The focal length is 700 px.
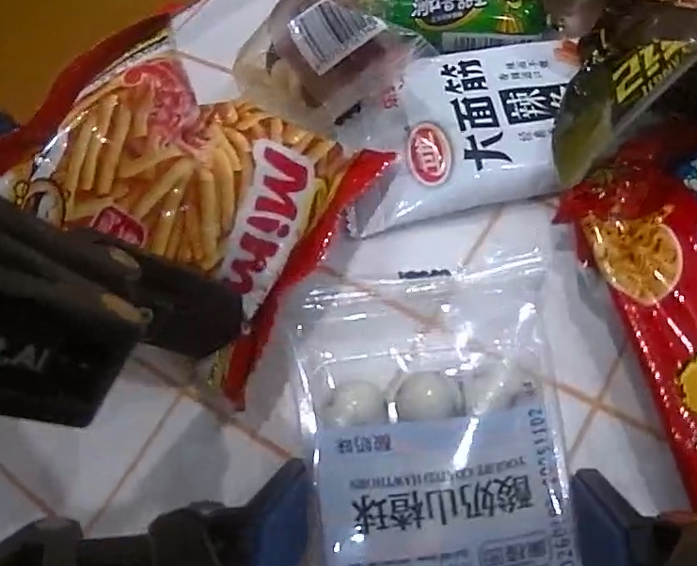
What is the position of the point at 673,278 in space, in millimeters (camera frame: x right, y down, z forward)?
(84, -2, 169)

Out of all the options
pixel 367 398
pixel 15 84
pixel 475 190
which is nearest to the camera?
pixel 367 398

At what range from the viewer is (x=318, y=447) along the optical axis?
0.15 metres

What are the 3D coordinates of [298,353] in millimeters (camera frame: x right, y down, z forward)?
(-13, 18, 185)

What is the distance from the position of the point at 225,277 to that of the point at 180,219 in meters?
0.02

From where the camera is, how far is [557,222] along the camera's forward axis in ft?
0.64

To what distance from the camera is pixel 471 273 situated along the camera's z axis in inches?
7.65

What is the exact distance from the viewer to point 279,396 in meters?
0.19

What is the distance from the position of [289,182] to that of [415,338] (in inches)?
1.92

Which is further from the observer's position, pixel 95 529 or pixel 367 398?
pixel 95 529

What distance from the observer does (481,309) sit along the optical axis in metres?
0.18

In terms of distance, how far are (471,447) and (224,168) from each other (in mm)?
87

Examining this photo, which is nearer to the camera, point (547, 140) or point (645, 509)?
point (645, 509)

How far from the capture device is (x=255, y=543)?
103mm

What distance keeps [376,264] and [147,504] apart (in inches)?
3.66

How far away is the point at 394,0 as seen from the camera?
22.4 centimetres

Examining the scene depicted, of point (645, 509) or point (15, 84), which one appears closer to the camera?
point (645, 509)

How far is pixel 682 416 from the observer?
0.15 meters

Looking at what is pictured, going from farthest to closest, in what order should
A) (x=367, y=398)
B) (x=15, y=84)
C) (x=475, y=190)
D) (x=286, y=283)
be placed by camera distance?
(x=15, y=84) → (x=475, y=190) → (x=286, y=283) → (x=367, y=398)

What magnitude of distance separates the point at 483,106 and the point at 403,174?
0.108ft

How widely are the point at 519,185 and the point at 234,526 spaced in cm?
13.7

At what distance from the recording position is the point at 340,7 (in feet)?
0.64

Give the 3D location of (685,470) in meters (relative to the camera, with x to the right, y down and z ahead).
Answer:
(0.080, 0.045, 0.152)
